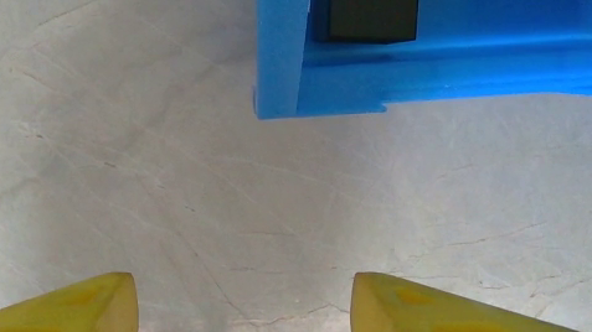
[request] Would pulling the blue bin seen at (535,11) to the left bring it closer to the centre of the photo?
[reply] yes
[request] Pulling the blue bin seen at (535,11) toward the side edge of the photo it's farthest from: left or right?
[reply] left
